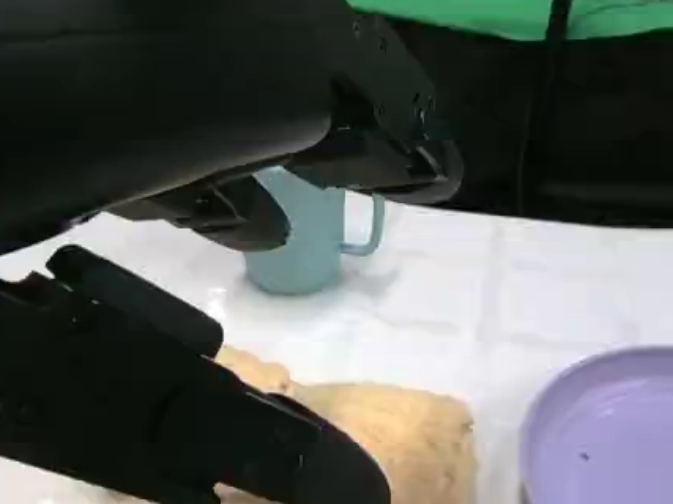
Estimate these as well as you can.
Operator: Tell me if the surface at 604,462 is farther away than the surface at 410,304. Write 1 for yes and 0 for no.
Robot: 0
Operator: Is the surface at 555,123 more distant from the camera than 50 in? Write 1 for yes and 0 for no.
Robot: 0
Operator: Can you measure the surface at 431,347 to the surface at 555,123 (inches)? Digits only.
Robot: 22.4
